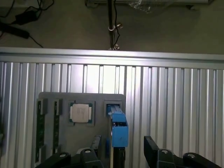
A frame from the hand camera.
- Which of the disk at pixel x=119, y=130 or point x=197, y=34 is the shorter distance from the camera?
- the disk at pixel x=119, y=130
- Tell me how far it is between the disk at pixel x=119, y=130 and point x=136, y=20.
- roughly 47.1 in
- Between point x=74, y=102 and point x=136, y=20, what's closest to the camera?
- point x=74, y=102
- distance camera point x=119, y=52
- roughly 13.2 in
